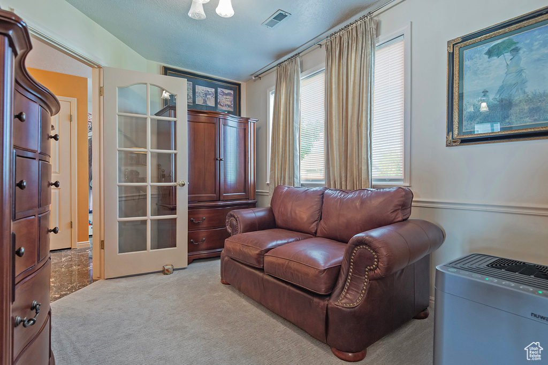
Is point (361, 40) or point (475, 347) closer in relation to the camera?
point (475, 347)

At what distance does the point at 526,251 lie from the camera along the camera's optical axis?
5.40ft

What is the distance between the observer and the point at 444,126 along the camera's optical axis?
2.01m

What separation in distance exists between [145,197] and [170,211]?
0.96ft

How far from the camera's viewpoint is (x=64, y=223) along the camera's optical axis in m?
3.94

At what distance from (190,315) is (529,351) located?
182 cm

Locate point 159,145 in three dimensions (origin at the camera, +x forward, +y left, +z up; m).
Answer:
(2.96, 1.24, 0.40)

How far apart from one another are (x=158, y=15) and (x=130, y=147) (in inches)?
51.0

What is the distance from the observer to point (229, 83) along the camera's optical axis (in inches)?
169

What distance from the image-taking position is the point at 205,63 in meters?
3.65

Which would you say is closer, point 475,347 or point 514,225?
point 475,347

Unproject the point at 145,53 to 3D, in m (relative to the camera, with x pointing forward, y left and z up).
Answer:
(3.38, 1.58, 1.60)

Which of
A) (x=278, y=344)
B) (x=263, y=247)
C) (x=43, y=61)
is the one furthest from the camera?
(x=43, y=61)

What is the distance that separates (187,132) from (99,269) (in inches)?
65.0

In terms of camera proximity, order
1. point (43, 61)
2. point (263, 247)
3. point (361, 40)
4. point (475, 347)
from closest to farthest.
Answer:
point (475, 347), point (263, 247), point (361, 40), point (43, 61)

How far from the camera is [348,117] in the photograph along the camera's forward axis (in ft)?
8.38

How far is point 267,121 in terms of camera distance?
12.7ft

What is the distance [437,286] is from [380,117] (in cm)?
171

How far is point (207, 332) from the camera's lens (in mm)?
1714

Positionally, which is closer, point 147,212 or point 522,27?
point 522,27

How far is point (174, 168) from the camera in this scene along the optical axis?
3020mm

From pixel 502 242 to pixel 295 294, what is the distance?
4.44 ft

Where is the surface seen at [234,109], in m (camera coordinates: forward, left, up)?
(4.34, 0.62, 1.16)
